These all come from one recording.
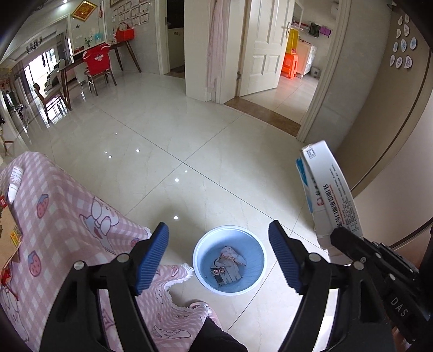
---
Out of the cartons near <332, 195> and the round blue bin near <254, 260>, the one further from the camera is the round blue bin.
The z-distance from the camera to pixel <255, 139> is 1228 millimeters.
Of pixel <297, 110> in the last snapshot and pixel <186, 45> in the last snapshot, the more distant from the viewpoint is pixel <297, 110> in the last snapshot.
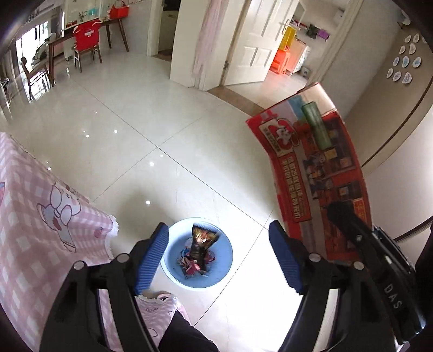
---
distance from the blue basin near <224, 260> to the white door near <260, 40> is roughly 1937 millimeters
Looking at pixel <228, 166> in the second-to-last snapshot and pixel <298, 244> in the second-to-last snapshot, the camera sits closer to pixel <298, 244> in the second-to-last snapshot.
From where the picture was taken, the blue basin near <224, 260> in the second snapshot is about 558 millimeters away.
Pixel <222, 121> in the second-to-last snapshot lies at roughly 1338 millimeters from the camera.
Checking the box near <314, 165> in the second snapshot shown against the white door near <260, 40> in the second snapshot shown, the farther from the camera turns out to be the white door.
